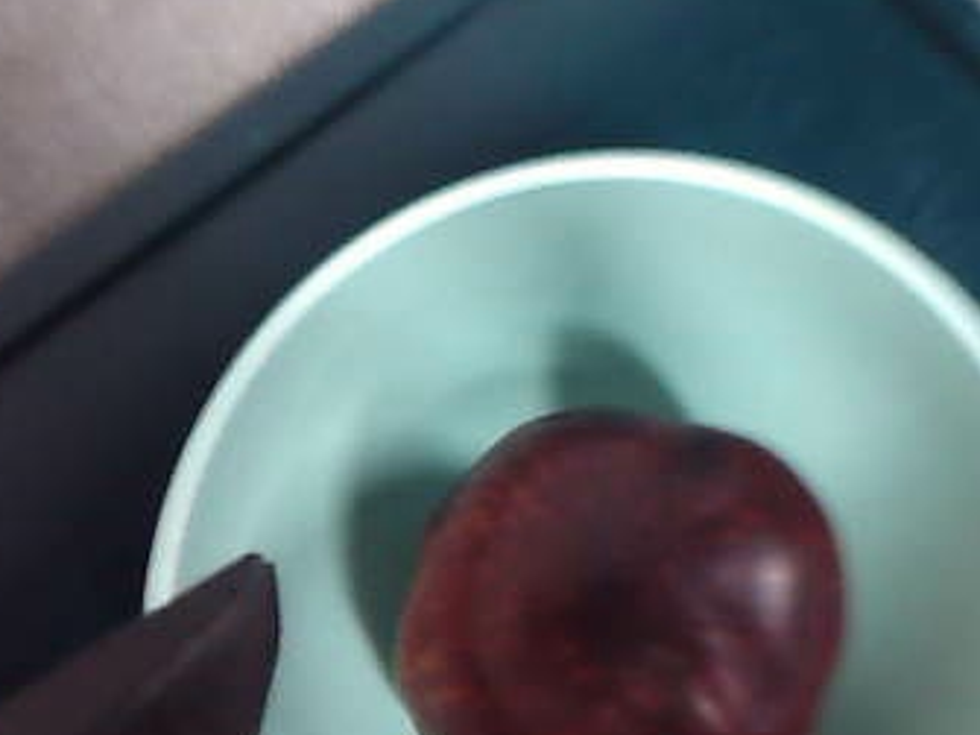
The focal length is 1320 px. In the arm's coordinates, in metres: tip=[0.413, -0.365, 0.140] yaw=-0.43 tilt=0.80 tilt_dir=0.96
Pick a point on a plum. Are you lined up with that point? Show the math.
Plum: pixel (624, 631)
Going straight down, the gripper lands at: (613, 667)
Gap right in the image ≈ 0.001 m
Gap up in the image ≈ 0.004 m
Image right, in the arm's axes = (cos(yaw), sin(yaw)) = (cos(-0.43), sin(-0.43)) = (0.909, -0.417)
Image up, in the arm's axes = (-sin(yaw), cos(yaw)) = (0.417, 0.909)
Move = gap right * image right + gap up * image up = 0.001 * (0.909, -0.417) + 0.004 * (0.417, 0.909) = (0.003, 0.003) m
Target = tip + move = (0.413, -0.365) + (0.003, 0.003) = (0.416, -0.362) m
Distance to move = sqrt(0.003^2 + 0.003^2) = 0.004 m
Lined up (within 0.02 m)? 0.004 < 0.02, so yes
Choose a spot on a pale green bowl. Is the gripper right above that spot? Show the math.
Pale green bowl: pixel (928, 411)
Going straight down, the gripper lands at: (613, 667)
Gap right in the image ≈ 0.051 m
Gap up in the image ≈ 0.041 m
Image right, in the arm's axes = (cos(yaw), sin(yaw)) = (cos(-0.43), sin(-0.43)) = (0.909, -0.417)
Image up, in the arm's axes = (-sin(yaw), cos(yaw)) = (0.417, 0.909)
Move = gap right * image right + gap up * image up = 0.051 * (0.909, -0.417) + 0.041 * (0.417, 0.909) = (0.063, 0.016) m
Target = tip + move = (0.413, -0.365) + (0.063, 0.016) = (0.476, -0.349) m
Distance to move = sqrt(0.063^2 + 0.016^2) = 0.065 m
Lined up (within 0.02 m)? 0.065 >= 0.02, so no
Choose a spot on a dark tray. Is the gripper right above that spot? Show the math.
Dark tray: pixel (893, 101)
Going straight down, the gripper lands at: (613, 667)
Gap right in the image ≈ 0.063 m
Gap up in the image ≈ 0.120 m
Image right, in the arm's axes = (cos(yaw), sin(yaw)) = (cos(-0.43), sin(-0.43)) = (0.909, -0.417)
Image up, in the arm's axes = (-sin(yaw), cos(yaw)) = (0.417, 0.909)
Move = gap right * image right + gap up * image up = 0.063 * (0.909, -0.417) + 0.120 * (0.417, 0.909) = (0.107, 0.083) m
Target = tip + move = (0.413, -0.365) + (0.107, 0.083) = (0.520, -0.282) m
Distance to move = sqrt(0.107^2 + 0.083^2) = 0.135 m
Lined up (within 0.02 m)? 0.135 >= 0.02, so no
